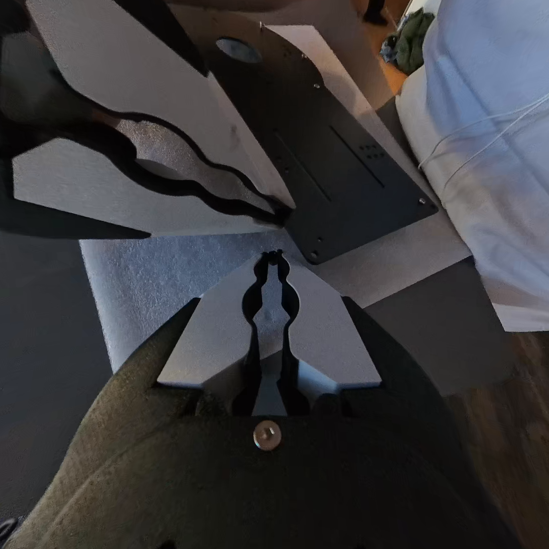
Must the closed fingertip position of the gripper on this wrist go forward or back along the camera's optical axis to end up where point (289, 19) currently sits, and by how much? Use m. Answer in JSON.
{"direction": "forward", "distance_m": 0.121}

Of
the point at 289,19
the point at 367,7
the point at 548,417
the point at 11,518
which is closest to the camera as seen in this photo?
the point at 11,518

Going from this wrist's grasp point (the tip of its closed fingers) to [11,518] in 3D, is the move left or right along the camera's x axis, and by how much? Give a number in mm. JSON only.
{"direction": "left", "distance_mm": 113}

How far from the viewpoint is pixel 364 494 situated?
1.65 inches

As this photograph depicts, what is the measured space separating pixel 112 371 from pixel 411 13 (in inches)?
141.37

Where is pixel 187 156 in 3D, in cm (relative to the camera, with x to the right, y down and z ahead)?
(-6.6, -9.0, 17.5)

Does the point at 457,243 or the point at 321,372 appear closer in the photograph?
the point at 321,372

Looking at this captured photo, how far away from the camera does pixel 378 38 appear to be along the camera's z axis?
2.38m

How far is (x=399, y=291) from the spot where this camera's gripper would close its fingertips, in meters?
0.10

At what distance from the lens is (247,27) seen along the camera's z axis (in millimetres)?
222

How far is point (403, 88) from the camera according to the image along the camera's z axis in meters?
0.25

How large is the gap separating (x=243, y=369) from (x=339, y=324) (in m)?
0.04

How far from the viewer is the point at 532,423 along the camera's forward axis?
4.257ft

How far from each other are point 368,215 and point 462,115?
0.13 meters

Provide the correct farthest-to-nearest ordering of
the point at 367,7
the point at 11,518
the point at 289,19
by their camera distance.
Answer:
the point at 367,7, the point at 289,19, the point at 11,518

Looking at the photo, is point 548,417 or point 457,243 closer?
point 457,243

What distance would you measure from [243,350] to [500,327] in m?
0.22

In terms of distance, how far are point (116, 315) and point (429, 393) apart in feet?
0.49

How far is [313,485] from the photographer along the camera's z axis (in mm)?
43

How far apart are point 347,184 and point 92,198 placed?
0.14m

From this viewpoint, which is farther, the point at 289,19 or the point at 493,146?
the point at 289,19

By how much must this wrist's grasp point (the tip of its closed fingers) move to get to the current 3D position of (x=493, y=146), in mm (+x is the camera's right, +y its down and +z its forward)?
(162, -80, 17)

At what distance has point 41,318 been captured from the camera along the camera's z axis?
12.5 cm

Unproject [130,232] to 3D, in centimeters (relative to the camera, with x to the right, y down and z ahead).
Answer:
(-5.8, -1.7, 9.3)

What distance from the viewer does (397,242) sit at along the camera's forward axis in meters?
0.19

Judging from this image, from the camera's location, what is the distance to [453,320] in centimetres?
17.6

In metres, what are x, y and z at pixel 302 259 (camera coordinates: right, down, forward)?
(0.020, -0.011, 0.166)
